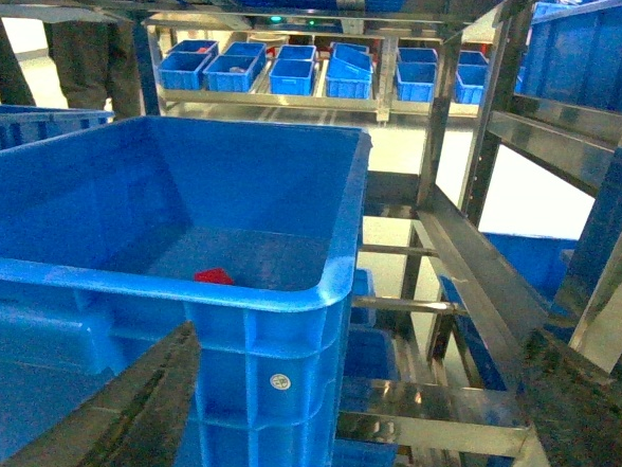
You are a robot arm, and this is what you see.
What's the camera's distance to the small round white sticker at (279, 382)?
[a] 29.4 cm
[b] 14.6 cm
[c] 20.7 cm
c
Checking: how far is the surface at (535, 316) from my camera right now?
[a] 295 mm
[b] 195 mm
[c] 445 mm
c
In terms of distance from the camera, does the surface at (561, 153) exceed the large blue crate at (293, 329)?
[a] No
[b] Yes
b
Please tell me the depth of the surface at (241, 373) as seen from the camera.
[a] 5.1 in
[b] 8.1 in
b
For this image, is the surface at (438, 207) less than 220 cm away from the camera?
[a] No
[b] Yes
b
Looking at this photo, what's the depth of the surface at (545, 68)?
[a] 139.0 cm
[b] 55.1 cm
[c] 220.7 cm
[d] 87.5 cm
d
